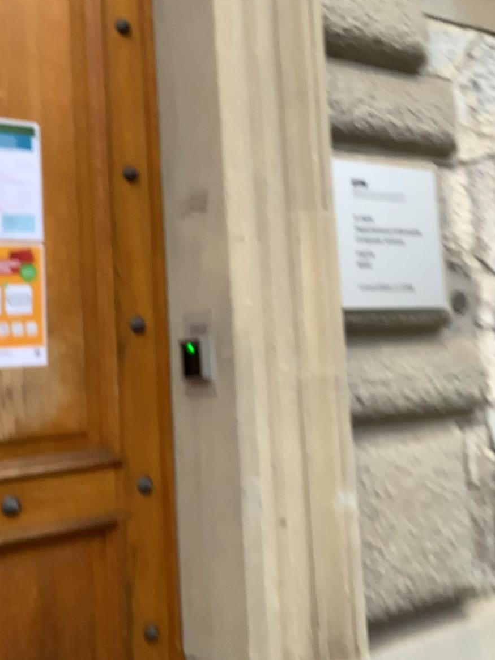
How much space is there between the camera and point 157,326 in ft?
7.76

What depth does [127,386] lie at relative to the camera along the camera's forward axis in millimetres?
2356

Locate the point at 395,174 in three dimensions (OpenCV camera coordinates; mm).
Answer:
(409, -431, 2494)

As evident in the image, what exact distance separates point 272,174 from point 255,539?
2.82ft

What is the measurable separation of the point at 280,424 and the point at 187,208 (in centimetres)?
60

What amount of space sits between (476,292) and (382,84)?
0.70 metres

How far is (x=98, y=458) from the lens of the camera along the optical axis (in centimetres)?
231

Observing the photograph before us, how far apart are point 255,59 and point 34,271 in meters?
0.75

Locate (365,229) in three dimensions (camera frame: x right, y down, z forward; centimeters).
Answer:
(31, -27, 240)

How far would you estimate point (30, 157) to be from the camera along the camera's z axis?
2.26 metres

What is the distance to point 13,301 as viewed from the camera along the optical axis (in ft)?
7.23

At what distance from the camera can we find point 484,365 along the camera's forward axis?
2.78 meters

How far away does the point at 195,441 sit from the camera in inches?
91.5

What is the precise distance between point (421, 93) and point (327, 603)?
1438 mm

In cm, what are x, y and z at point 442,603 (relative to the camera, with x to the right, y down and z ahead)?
(53, 75, 257)

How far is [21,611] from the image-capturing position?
2.18 m

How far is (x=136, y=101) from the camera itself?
95.0 inches
